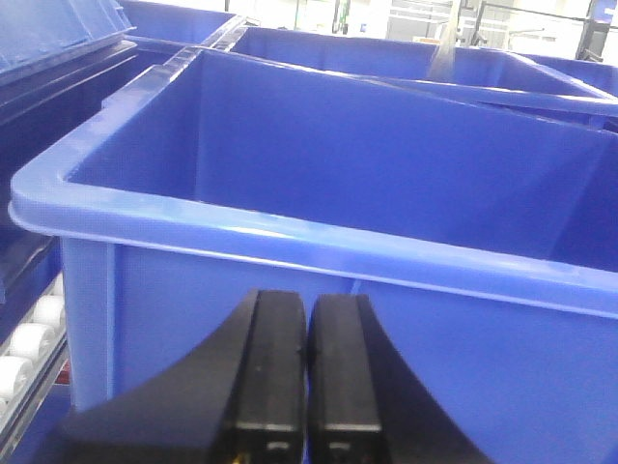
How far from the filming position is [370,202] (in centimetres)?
54.1

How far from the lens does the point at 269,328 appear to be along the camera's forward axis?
4.11 inches

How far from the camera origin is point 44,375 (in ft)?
1.135

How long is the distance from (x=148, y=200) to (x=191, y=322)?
0.206ft

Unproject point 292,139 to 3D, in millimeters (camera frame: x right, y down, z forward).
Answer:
(-6, -77, 515)

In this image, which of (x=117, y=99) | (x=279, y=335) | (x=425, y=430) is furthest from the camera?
(x=117, y=99)

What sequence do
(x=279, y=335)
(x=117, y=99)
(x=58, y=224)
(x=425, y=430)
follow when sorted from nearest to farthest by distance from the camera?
1. (x=425, y=430)
2. (x=279, y=335)
3. (x=58, y=224)
4. (x=117, y=99)

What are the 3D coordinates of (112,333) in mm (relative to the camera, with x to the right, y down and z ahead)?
(-83, 55, 216)

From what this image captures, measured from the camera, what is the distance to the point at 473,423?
25.4cm

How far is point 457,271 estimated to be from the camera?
0.622ft

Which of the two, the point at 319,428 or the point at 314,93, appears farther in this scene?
the point at 314,93

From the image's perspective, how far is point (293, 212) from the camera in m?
0.546

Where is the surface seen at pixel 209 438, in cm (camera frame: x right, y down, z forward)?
(-1.2, 3.0, 6.4)

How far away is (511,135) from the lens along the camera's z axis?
0.511 meters

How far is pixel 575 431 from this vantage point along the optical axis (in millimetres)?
259

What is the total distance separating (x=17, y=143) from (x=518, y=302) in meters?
0.386

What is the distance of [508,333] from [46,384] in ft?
1.027

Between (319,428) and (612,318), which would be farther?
(612,318)

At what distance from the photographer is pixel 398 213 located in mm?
545

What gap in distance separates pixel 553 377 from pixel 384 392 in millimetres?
194

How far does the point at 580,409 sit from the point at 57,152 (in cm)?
28.7

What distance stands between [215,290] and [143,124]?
0.461ft

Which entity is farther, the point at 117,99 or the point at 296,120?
the point at 296,120
